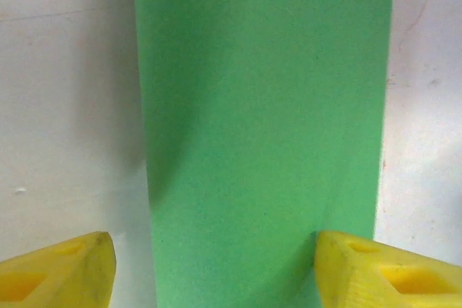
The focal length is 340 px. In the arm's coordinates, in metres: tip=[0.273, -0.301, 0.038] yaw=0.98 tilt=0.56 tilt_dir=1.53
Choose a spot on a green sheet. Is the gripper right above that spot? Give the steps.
Green sheet: at (263, 9)
Where the gripper would land: (207, 242)
Error right in the picture ~ 0.019 m
Error up in the picture ~ 0.065 m
Picture right, in the arm's axes = (cos(yaw), sin(yaw)) = (cos(0.98), sin(0.98)) = (0.557, 0.830)
Picture up, in the arm's axes = (-sin(yaw), cos(yaw)) = (-0.830, 0.557)
Move = error right * picture right + error up * picture up = 0.019 * (0.557, 0.830) + 0.065 * (-0.830, 0.557) = (-0.043, 0.052) m
Target = tip + move = (0.273, -0.301) + (-0.043, 0.052) = (0.230, -0.249) m
Length of the move = sqrt((-0.043)**2 + 0.052**2) = 0.067 m
Lined up (within 0.02 m)? 0.067 >= 0.02, so no
